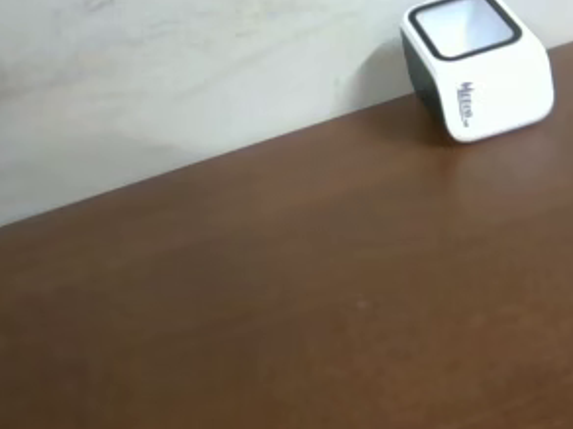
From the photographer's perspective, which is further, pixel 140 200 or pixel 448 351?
pixel 140 200

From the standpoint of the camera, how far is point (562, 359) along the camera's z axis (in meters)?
0.323

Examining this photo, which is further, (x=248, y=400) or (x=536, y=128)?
(x=536, y=128)

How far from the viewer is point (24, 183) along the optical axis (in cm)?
62.6

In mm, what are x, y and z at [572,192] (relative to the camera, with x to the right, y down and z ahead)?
(194, -15, 438)

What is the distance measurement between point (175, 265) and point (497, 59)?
30.0 cm

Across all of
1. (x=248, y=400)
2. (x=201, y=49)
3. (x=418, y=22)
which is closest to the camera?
(x=248, y=400)

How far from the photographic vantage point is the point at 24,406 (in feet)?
1.303

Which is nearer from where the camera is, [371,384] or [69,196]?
[371,384]

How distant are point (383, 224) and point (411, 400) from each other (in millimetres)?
167

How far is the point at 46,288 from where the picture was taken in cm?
51.2

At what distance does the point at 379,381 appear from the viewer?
0.342 m

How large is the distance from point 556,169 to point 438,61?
4.95 inches

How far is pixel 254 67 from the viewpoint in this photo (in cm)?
61.1

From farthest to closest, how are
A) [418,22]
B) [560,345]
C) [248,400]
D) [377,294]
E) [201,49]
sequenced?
1. [201,49]
2. [418,22]
3. [377,294]
4. [248,400]
5. [560,345]

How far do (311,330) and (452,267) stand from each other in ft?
0.323

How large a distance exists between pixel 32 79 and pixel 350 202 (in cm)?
31.7

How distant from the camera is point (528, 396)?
12.16 inches

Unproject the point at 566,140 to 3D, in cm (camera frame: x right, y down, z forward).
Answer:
(21.7, -5.8, 50.0)

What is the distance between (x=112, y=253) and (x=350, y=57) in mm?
293

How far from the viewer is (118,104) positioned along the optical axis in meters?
0.606

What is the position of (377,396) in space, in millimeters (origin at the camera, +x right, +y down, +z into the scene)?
(47, 95, 333)

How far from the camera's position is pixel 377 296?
40.0 cm
